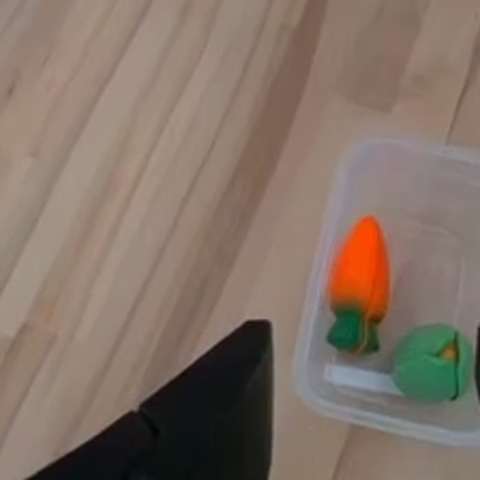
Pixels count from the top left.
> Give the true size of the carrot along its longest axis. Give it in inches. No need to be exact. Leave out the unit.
3
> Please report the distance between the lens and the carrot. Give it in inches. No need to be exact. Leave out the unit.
17
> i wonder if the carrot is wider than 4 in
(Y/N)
N
